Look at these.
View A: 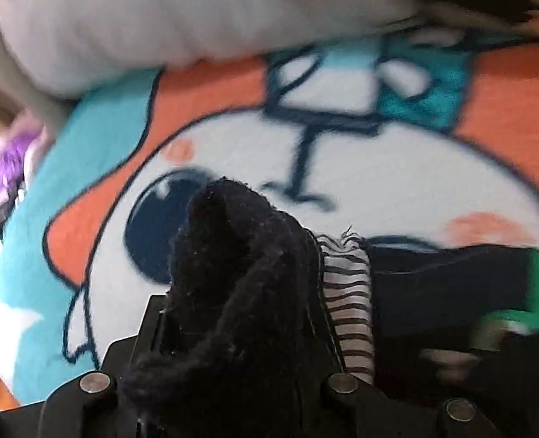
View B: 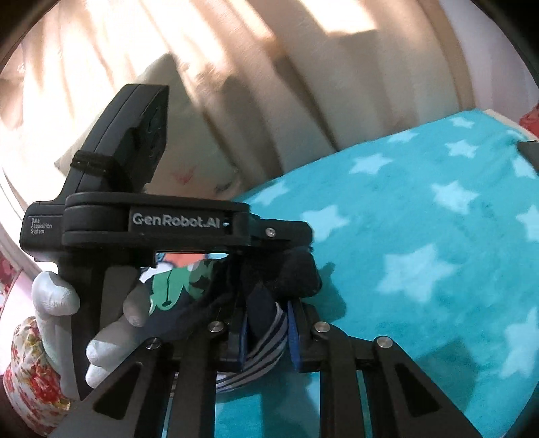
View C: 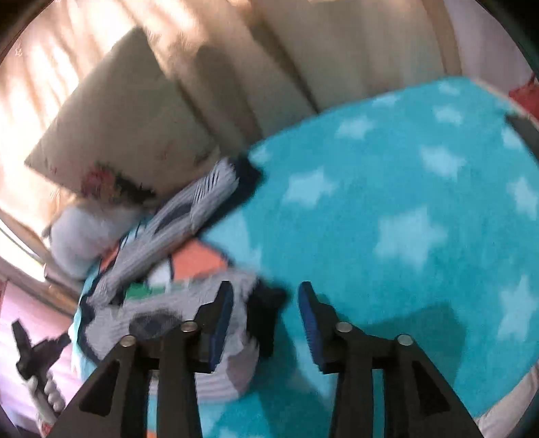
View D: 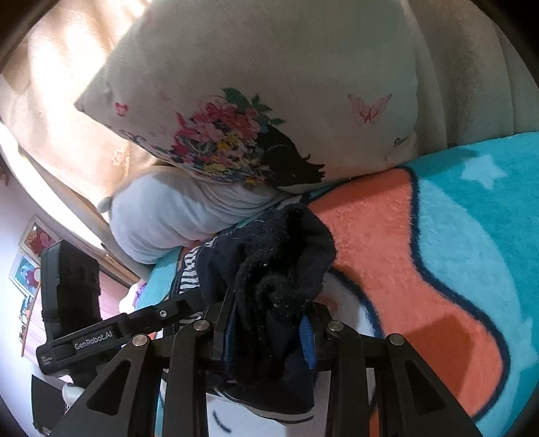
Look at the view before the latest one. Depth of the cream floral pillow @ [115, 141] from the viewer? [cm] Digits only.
19.3
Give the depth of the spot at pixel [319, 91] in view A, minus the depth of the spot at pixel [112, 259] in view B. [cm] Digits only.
19.8
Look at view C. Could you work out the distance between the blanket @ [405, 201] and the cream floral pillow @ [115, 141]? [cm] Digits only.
32.4
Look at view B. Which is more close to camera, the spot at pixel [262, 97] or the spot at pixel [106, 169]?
spot at pixel [106, 169]
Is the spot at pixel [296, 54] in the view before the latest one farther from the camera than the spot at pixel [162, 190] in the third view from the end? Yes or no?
No
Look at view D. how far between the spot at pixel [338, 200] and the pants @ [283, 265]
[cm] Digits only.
14.3
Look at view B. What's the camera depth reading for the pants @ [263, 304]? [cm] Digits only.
9.6
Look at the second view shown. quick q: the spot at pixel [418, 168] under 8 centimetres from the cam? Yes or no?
No
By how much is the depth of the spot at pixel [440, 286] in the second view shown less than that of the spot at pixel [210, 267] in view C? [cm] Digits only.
11.6
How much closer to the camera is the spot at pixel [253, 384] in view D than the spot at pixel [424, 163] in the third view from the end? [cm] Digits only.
9.2
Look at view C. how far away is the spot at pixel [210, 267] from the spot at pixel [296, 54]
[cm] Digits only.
27.4
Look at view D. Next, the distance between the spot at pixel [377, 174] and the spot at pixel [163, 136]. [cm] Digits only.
23.2
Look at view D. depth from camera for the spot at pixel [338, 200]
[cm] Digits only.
22.0
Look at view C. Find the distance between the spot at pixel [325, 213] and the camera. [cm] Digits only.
19.7
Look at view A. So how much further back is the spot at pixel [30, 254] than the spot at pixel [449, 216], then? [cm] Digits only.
14.7
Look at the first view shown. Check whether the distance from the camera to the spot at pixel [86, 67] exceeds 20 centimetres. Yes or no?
Yes
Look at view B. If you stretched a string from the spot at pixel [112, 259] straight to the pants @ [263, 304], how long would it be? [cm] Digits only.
7.8
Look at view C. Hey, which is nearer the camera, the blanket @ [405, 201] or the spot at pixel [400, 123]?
blanket @ [405, 201]
